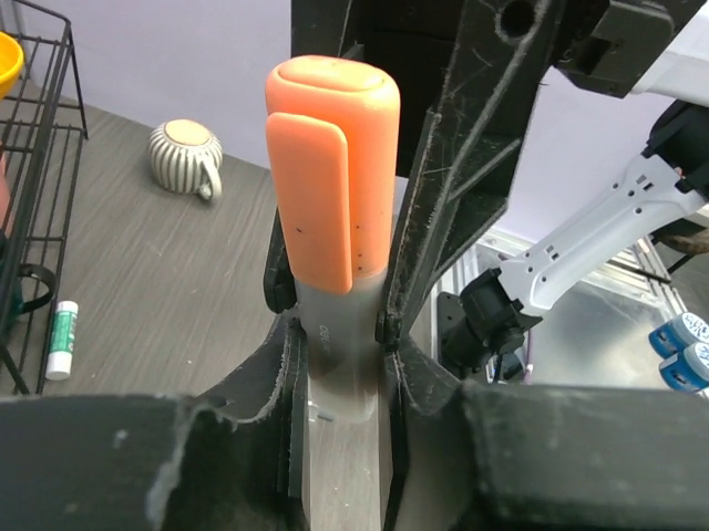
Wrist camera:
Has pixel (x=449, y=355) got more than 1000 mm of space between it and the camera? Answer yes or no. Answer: no
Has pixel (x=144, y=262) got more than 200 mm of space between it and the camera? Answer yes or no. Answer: yes
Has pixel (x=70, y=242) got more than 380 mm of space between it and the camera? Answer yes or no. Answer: yes
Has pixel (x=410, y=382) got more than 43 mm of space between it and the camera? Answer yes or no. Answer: yes
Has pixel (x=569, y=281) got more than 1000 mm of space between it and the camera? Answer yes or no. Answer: no
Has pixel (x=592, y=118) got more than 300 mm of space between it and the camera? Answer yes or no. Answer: yes
